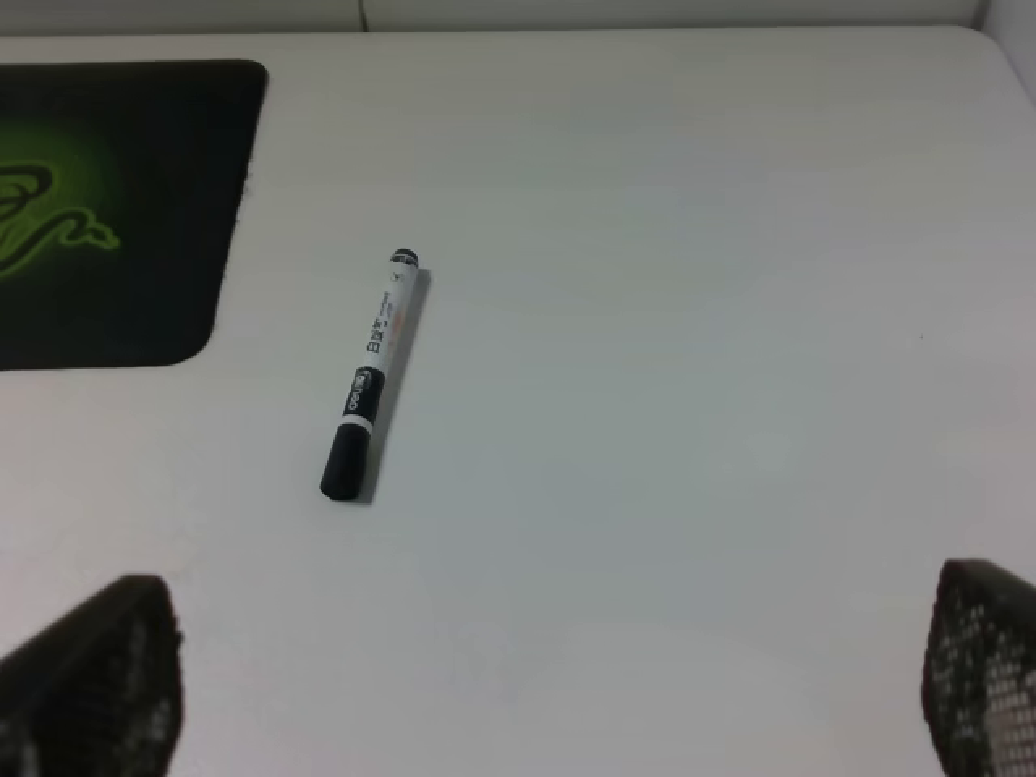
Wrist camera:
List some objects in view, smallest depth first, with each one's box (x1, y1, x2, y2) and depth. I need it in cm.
- black and white marker: [321, 249, 419, 500], 41.2 cm
- black mouse pad: [0, 62, 267, 369], 53.4 cm

